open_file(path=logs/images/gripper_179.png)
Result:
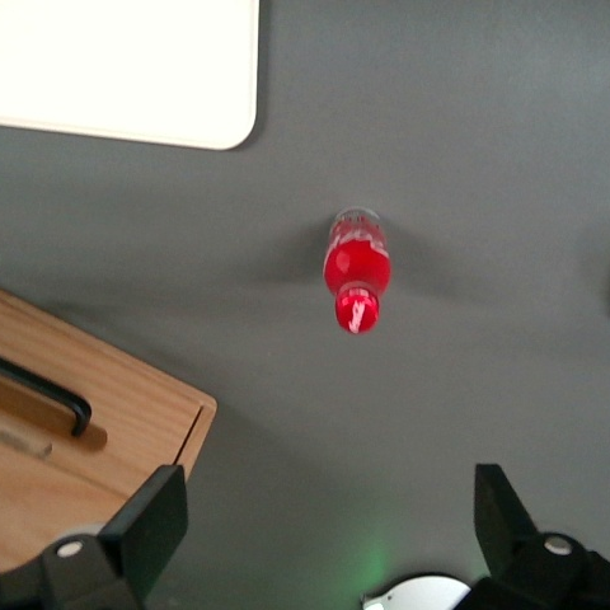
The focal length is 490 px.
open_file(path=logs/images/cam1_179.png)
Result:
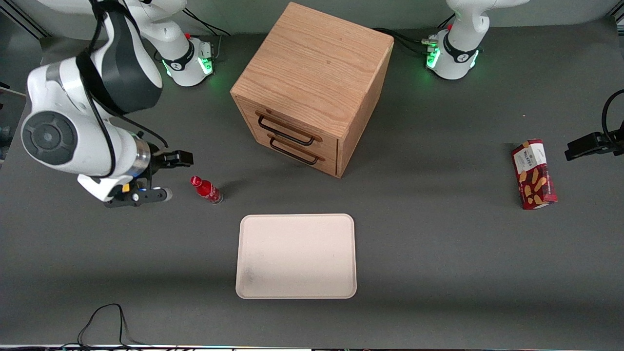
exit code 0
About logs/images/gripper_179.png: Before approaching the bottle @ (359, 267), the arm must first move 1 cm to the right and 6 cm up.
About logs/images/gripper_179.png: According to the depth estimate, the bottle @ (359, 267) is 34 cm from the camera.
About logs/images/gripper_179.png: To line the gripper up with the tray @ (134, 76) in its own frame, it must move 21 cm up.
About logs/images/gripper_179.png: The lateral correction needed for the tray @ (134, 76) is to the left.
